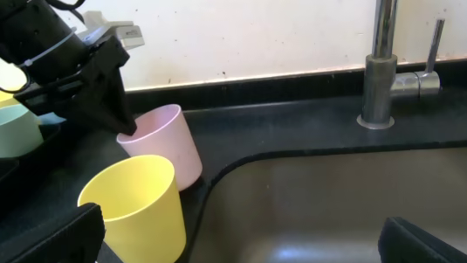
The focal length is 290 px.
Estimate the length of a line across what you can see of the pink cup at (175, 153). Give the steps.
Actual size ~ 9.8 cm
Edge pixels: (141, 115), (197, 178)
Apparent size = sqrt((197 - 141)**2 + (178 - 115)**2) = 84 px
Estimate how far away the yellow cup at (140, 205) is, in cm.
26.2
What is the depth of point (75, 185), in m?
0.384
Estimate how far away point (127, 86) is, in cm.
52.3
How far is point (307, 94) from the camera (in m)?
0.486
